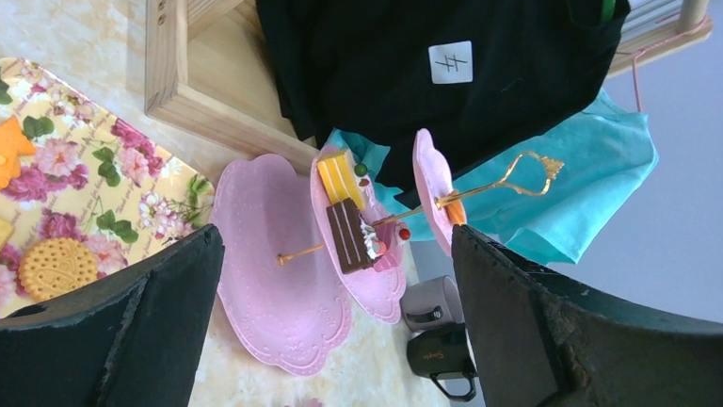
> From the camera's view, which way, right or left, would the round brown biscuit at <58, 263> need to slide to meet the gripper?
Right
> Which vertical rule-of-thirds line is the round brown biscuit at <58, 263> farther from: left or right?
Right
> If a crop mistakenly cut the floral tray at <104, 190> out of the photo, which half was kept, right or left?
Right
